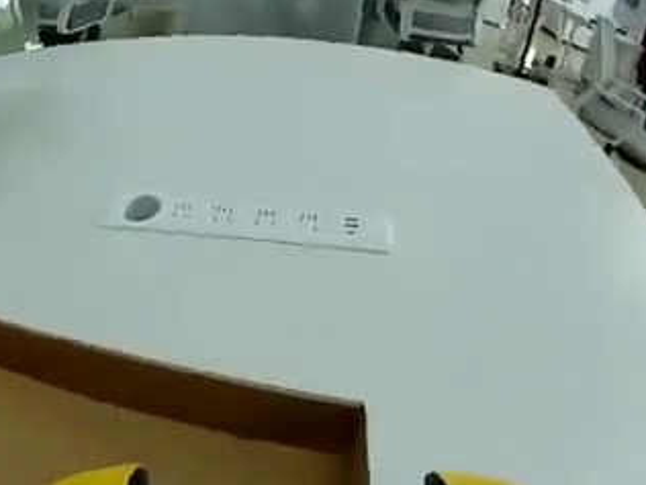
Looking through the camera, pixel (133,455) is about 0.20m away.
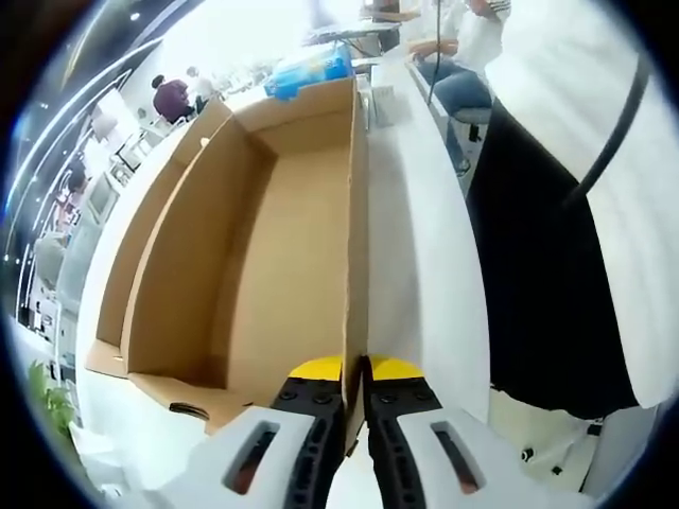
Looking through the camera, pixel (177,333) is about 0.14m away.
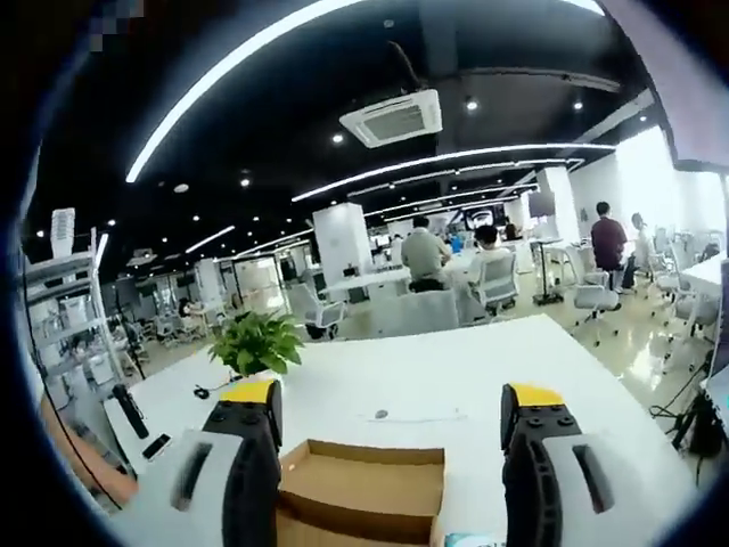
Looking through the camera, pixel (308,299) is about 2.84m away.
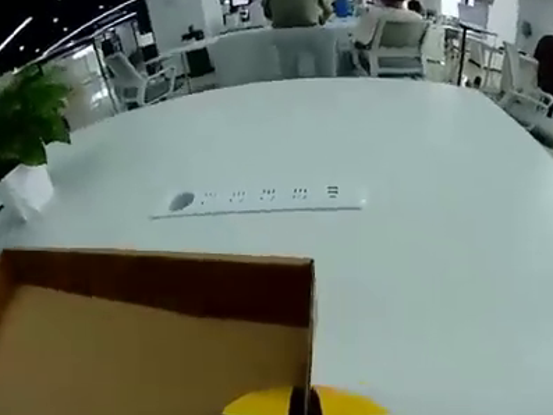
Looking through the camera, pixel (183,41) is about 4.30m away.
